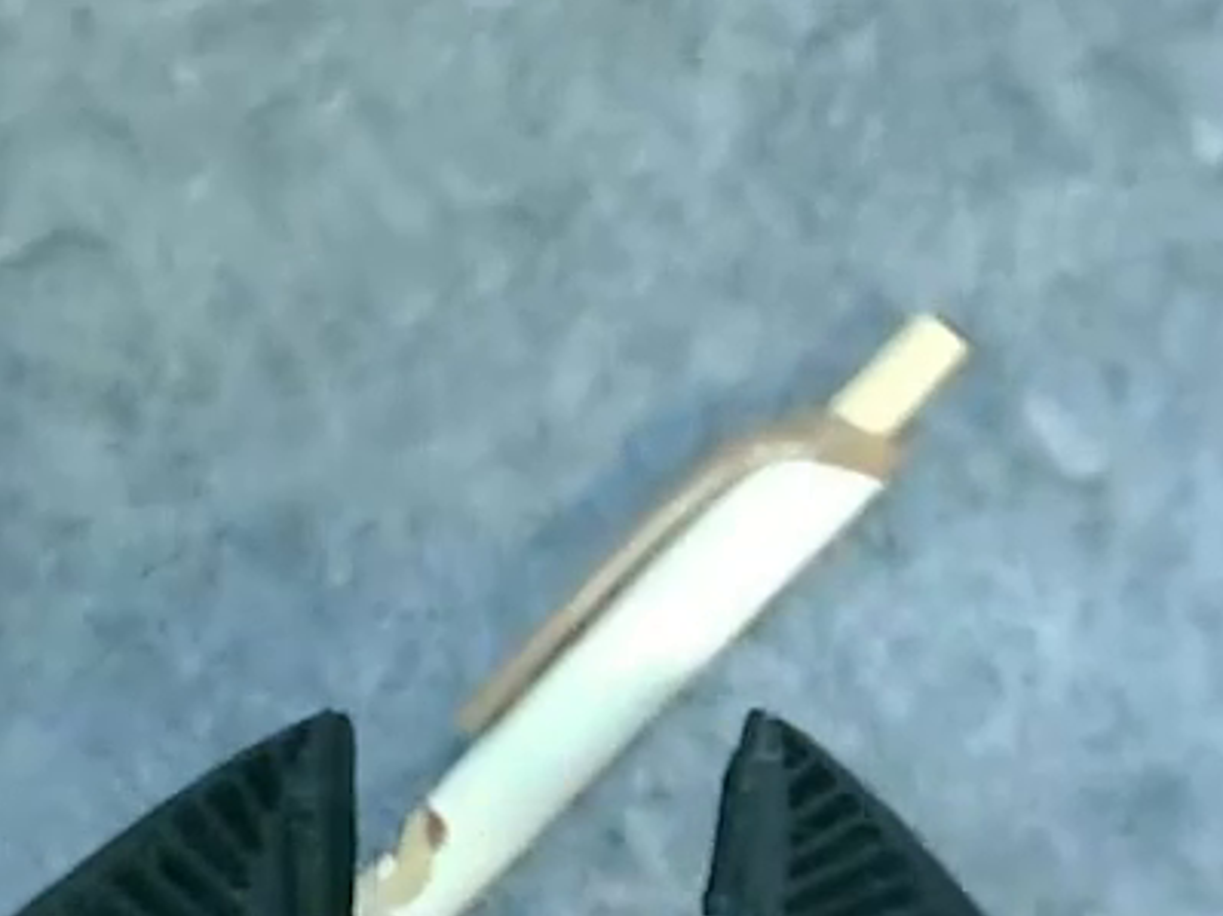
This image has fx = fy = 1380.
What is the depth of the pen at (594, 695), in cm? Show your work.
True size ~ 1.4 cm
Endpoints: (534, 635), (636, 737)
Size in pixels = sqrt((636 - 534)**2 + (737 - 635)**2) = 144 px
Distance = focal length * true size / size in pixels = 1380 * 1.4 / 144 = 13.4 cm
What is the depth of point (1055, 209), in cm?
12.3
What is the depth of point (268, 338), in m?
0.143
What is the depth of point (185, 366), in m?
0.146
